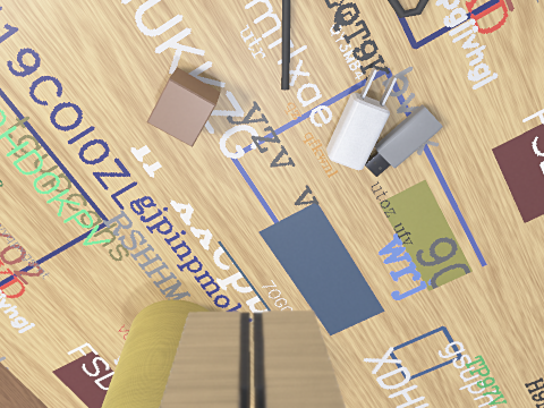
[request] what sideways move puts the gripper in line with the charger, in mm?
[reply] right 65
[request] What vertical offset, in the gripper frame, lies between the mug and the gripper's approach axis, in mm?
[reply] down 167
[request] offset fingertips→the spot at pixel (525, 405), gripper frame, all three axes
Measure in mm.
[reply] right 222; down 268; forward 249
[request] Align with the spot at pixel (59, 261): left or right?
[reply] left
